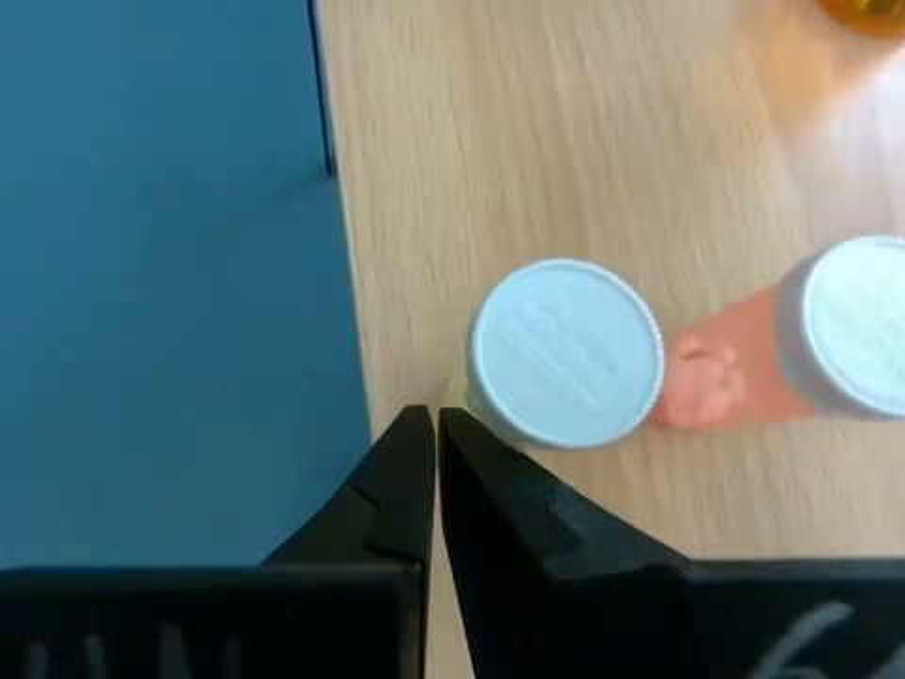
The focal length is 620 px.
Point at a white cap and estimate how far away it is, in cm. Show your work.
Position in the image: (566, 353)
Edge pixels: (466, 353), (662, 353)
Apparent size = 662 - 466 = 196 px
True size ≈ 2.7 cm
Depth = focal length · true size / apparent size = 620 · 2.7 / 196 = 8.5 cm
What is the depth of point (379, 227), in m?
0.155
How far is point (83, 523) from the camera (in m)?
0.276
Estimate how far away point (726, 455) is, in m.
0.143
